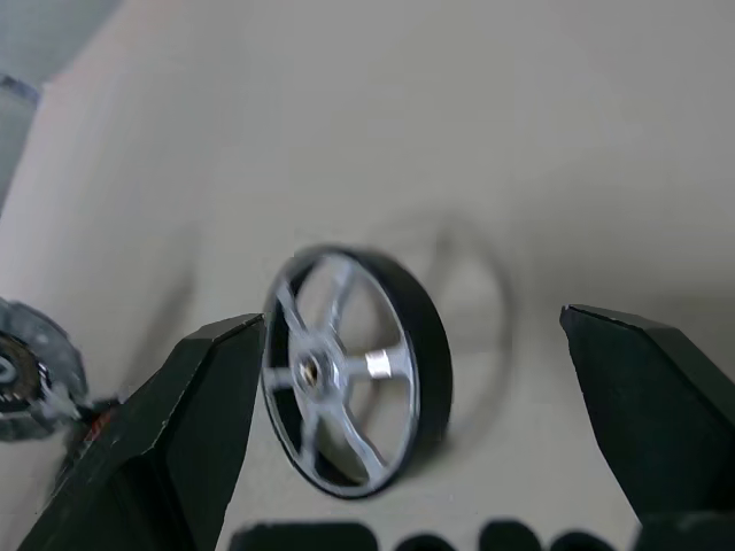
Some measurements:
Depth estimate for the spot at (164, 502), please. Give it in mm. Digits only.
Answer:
61
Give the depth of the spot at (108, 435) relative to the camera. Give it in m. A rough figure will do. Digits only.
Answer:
0.06
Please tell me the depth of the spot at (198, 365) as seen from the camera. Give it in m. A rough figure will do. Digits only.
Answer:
0.07
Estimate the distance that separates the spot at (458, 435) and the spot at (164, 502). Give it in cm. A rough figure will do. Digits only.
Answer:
10
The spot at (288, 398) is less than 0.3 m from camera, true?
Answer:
Yes.
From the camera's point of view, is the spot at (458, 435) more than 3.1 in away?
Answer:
Yes.
